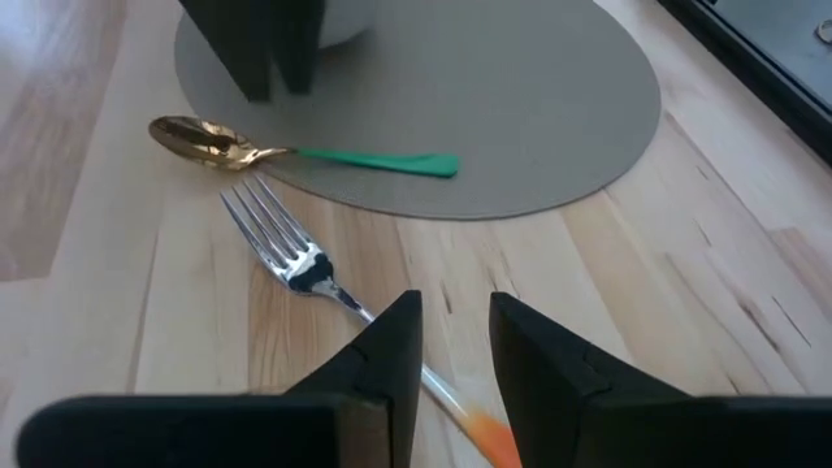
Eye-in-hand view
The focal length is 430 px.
- What is the lateral distance, with direction, from the gripper tips to the fork at x=293, y=254 in meters? Round it. Answer in JSON. Use signs: + is right.
- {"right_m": -0.07}
- What is the lateral distance, with direction, from the gripper tips to the spoon at x=293, y=150 in meters? Round it. Answer in JSON. Positive means right.
- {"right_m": -0.09}
- Determine, in the wrist camera frame, whether the TCP must shift up or down to point straight at the spoon at x=293, y=150. Answer in JSON.
- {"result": "up"}
